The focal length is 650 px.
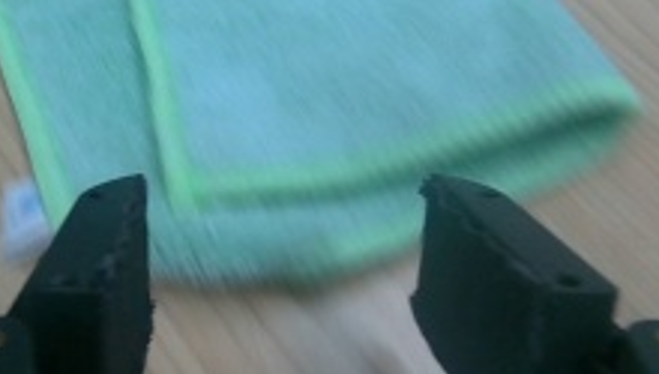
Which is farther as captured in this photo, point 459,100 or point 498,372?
point 459,100

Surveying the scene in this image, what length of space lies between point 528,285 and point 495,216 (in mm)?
15

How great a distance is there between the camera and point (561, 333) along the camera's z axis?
0.076m

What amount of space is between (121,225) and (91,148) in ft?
0.295

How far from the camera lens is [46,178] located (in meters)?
0.158

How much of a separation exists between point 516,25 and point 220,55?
0.262 feet

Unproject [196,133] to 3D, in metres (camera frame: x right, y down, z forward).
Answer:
(-0.035, -0.014, 0.166)

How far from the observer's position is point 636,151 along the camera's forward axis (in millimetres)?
165

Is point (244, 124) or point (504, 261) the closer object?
point (504, 261)

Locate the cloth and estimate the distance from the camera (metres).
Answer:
[301, 10], 0.187 metres

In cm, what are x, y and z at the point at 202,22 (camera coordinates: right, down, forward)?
(-3.7, -4.8, 18.5)

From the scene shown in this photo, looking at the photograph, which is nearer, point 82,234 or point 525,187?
point 82,234

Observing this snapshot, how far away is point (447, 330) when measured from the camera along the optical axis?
95 mm

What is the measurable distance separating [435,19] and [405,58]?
0.016m

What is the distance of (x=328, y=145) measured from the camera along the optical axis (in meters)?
0.164

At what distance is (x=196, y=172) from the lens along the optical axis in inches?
6.25

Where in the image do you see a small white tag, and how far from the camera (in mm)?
(19, 213), 154 mm

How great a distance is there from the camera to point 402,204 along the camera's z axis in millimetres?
156

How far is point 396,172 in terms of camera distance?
6.22 inches
